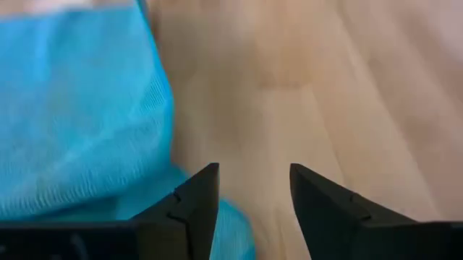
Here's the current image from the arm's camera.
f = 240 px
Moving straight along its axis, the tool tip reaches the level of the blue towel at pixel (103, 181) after 3.6 cm.
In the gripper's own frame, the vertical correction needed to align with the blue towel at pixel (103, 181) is 2.8 cm down.
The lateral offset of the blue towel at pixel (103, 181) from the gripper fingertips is 9.6 cm to the left.
